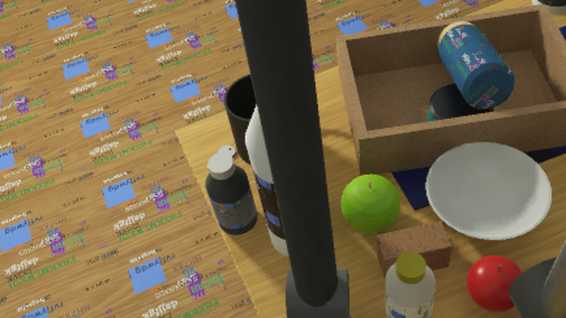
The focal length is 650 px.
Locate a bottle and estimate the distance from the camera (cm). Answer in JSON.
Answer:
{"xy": [410, 293], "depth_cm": 65.1}

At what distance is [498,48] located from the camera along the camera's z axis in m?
0.958

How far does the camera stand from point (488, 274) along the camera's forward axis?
0.685m

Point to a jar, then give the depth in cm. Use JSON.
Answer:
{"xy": [475, 65], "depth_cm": 79.9}

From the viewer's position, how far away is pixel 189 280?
1.768m

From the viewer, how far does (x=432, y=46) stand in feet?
3.091

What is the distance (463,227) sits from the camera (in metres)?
0.776

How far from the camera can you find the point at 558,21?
39.49 inches

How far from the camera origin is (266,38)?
1.217 feet

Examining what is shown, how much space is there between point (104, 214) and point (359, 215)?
1348 millimetres

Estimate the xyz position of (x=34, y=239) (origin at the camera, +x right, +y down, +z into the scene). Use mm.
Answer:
(-731, 237, 1927)

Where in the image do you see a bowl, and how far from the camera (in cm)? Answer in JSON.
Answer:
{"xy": [488, 190], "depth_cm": 81.1}

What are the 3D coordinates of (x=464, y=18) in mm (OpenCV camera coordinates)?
(259, -199, 917)

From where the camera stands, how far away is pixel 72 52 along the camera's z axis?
2465 mm

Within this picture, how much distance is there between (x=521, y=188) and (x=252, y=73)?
51.3cm
